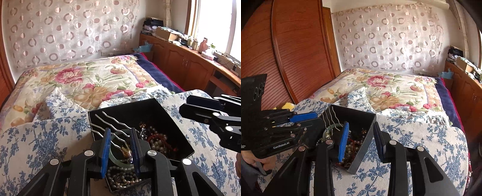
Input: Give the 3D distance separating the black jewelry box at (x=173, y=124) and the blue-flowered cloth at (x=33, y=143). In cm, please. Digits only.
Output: 27.0
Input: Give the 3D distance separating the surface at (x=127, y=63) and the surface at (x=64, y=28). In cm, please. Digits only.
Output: 121.0
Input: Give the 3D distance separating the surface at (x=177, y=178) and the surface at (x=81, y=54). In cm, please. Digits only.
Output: 205.2
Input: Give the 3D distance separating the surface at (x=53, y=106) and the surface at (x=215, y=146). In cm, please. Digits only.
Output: 69.4
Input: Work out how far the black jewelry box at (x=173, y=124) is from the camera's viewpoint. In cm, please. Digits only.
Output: 16.9
